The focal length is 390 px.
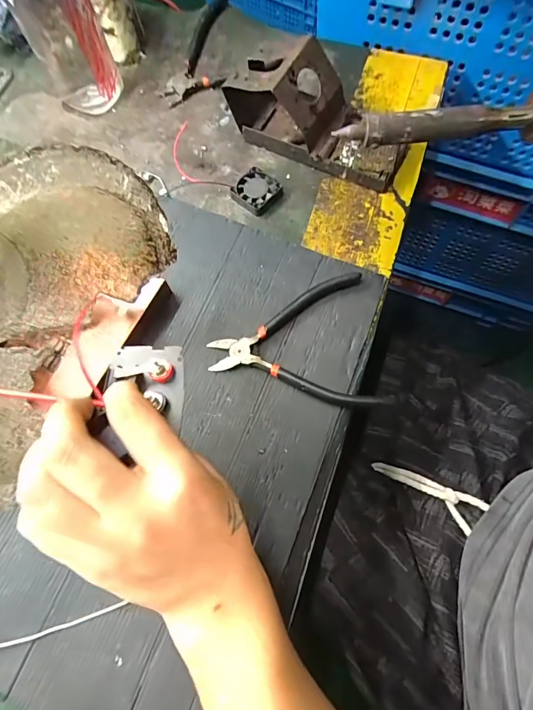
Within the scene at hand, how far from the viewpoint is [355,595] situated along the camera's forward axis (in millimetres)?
342

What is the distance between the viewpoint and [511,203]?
1.958 ft

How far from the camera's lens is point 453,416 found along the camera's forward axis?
1.333 feet

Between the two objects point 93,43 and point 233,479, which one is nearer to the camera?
point 233,479

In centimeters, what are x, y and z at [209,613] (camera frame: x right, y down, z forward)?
(-3.0, 13.8, 20.7)

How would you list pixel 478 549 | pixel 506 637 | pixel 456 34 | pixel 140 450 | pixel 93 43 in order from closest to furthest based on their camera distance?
pixel 140 450 < pixel 506 637 < pixel 478 549 < pixel 93 43 < pixel 456 34

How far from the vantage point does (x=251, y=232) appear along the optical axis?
38.5 cm

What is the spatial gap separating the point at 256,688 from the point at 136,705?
0.410 ft

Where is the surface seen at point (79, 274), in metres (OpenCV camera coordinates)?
(-0.149, -0.064, 0.318)

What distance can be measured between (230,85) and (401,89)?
0.653 ft

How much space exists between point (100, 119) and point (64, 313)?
26.0cm

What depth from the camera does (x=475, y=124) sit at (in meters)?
0.274

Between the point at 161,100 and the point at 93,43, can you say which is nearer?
the point at 93,43

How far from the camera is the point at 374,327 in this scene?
352 mm

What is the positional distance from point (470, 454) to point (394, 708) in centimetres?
22.3

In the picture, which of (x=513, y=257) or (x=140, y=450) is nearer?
(x=140, y=450)

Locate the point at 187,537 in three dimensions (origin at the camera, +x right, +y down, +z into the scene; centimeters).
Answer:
(-3.9, 9.0, 19.0)

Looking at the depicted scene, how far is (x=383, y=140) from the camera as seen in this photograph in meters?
0.275

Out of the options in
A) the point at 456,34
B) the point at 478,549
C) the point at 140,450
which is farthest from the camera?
the point at 456,34

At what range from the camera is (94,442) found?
186 mm

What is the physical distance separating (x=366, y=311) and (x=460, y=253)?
1.698 feet

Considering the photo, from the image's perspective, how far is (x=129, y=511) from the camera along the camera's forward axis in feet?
0.589

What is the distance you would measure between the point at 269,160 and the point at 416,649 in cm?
47.5
